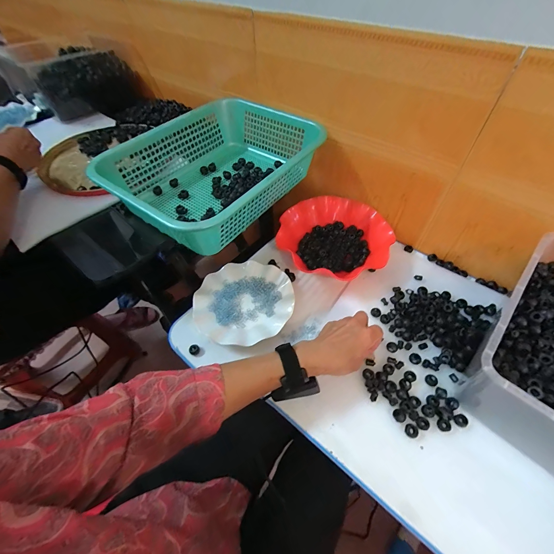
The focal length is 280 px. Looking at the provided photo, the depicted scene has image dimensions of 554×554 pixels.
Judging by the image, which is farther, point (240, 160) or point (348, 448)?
point (240, 160)

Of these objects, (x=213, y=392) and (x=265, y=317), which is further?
(x=265, y=317)

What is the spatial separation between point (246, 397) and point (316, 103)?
758 millimetres

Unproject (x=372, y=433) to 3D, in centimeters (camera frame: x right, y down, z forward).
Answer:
(13.6, 22.3, 39.6)

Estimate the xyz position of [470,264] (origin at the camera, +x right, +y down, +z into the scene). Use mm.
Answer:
(388, -25, 555)

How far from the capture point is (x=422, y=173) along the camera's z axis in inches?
19.85

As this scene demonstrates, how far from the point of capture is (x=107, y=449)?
0.257m

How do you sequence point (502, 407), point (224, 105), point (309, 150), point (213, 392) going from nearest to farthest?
point (213, 392) < point (502, 407) < point (309, 150) < point (224, 105)

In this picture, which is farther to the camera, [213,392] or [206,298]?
[206,298]

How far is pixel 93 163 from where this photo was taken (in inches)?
19.46

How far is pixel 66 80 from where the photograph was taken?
2.569 feet

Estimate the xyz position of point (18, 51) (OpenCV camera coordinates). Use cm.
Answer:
(-95.0, -83.0, 101.9)

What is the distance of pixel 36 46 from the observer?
1.046 m

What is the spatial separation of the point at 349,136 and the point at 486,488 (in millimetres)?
609

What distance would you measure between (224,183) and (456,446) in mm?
605

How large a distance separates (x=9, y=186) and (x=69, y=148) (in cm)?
24.0

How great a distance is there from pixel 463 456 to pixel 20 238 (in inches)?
31.55

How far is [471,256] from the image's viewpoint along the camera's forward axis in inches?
21.45

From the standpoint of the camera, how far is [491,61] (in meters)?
0.360

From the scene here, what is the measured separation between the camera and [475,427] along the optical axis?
387mm

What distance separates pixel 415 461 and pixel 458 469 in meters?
0.056

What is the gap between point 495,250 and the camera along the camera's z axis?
1.672 feet

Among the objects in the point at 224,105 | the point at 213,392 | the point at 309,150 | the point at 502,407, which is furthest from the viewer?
the point at 224,105
